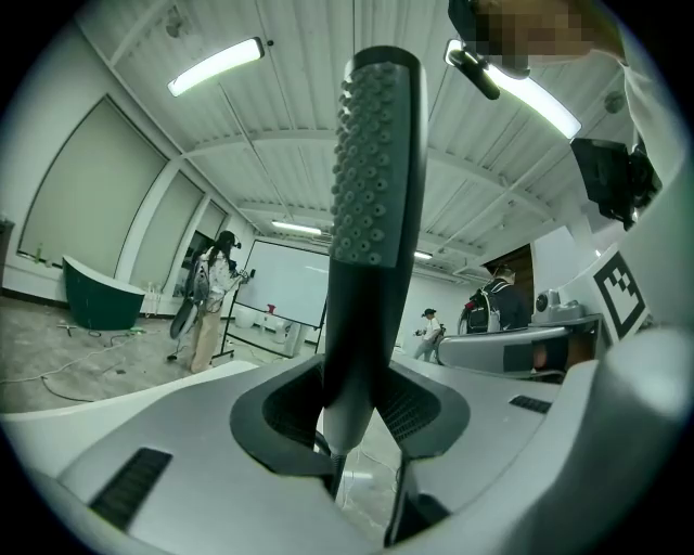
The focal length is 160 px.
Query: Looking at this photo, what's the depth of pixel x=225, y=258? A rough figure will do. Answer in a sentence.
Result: The depth of pixel x=225, y=258 is 130 centimetres.
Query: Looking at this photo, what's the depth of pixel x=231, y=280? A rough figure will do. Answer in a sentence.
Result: The depth of pixel x=231, y=280 is 142 centimetres.
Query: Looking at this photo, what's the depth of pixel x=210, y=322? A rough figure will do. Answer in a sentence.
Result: The depth of pixel x=210, y=322 is 130 centimetres.
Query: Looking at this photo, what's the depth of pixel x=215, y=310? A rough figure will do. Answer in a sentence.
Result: The depth of pixel x=215, y=310 is 130 centimetres.
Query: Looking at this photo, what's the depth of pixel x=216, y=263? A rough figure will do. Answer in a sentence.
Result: The depth of pixel x=216, y=263 is 125 centimetres.
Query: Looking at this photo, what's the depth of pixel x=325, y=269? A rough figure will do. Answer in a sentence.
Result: The depth of pixel x=325, y=269 is 182 centimetres.
